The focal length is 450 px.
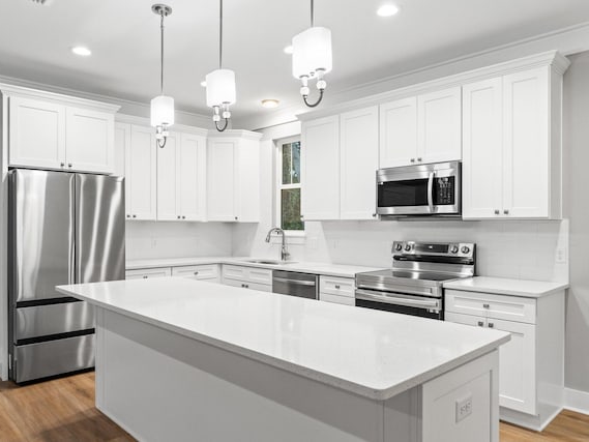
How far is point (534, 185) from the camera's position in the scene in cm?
309

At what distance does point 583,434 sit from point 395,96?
2.75 metres

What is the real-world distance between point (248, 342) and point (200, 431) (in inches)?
31.9

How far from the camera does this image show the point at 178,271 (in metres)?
4.78

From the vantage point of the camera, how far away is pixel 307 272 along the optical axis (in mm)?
4196

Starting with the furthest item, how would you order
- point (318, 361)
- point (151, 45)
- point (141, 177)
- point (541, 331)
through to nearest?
point (141, 177) > point (151, 45) > point (541, 331) > point (318, 361)

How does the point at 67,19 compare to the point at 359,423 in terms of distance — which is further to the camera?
the point at 67,19

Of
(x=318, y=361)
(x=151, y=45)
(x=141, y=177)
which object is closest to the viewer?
(x=318, y=361)

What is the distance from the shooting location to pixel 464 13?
2976 mm

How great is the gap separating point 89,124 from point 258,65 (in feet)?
5.45

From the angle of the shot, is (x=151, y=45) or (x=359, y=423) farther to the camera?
(x=151, y=45)

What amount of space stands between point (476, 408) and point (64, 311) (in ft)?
11.4

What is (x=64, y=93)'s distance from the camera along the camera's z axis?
178 inches

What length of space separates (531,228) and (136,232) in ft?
12.9

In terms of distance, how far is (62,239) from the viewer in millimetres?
3851

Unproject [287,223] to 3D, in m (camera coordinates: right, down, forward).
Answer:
(-0.09, 0.03, 5.43)

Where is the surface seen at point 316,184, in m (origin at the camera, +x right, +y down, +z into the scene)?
(0.22, -0.36, 4.49)

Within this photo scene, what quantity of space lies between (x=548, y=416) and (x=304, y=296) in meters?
2.07

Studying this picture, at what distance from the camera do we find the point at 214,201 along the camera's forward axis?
5375 mm

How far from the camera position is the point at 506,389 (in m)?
2.99

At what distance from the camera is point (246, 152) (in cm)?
545

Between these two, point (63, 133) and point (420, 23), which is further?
point (63, 133)

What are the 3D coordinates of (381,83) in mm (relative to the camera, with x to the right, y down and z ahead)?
(824, -1305, 4308)
